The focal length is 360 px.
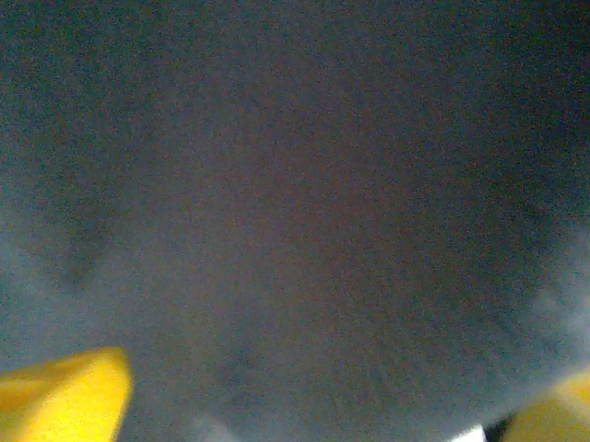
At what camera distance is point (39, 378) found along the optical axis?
74 millimetres

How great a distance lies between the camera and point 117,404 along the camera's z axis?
9.0 cm

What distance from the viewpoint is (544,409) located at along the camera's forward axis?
0.215 ft

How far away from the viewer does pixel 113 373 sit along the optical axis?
0.087m

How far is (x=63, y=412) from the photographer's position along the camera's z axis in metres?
0.069

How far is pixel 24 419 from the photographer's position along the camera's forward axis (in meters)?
0.061

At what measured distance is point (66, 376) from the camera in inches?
2.92

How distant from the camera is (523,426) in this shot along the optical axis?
71mm
